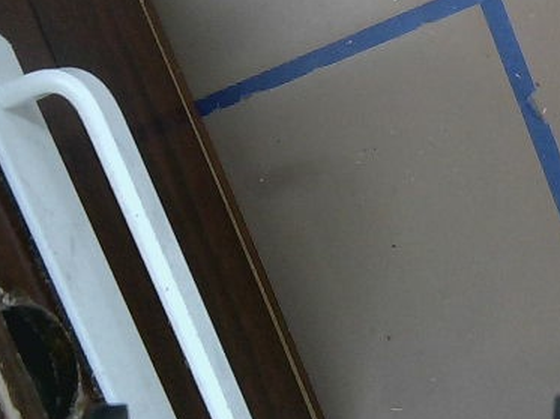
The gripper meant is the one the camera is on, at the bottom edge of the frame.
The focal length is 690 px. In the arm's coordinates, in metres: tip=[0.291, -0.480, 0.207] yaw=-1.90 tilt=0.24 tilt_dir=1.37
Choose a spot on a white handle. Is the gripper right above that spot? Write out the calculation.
White handle: pixel (3, 93)
Going straight down, the gripper lands at: (404, 224)
Offset right in the picture ≈ -0.111 m
Offset up in the picture ≈ 0.074 m
Picture right, in the arm's axes = (cos(yaw), sin(yaw)) = (cos(-1.90), sin(-1.90)) = (-0.323, -0.946)
Picture up, in the arm's axes = (-sin(yaw), cos(yaw)) = (0.946, -0.323)
Move = offset right × picture right + offset up × picture up = -0.111 × (-0.323, -0.946) + 0.074 × (0.946, -0.323) = (0.106, 0.081) m
Goal = tip + move = (0.291, -0.480) + (0.106, 0.081) = (0.397, -0.399) m
Distance to move = √(0.106² + 0.081²) = 0.133 m
Lined up (within 0.02 m)? 0.133 ≥ 0.02, so no
